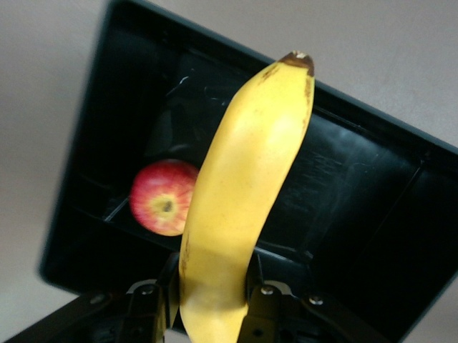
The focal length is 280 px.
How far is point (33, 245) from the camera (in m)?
0.34
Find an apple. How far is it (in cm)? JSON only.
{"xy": [163, 207], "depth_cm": 24.7}
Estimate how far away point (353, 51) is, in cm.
26.2
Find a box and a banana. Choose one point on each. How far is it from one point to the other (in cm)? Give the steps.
Box: pixel (358, 194), depth ≈ 30.4 cm
Banana: pixel (243, 186), depth ≈ 11.6 cm
Offset across the image ≈ 13.5 cm
Depth offset = 30.4 − 11.6 = 18.8 cm
Total distance = √(offset across the image² + depth offset²) = √(13.5² + 18.8²) = 23.1 cm
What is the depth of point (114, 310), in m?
0.11
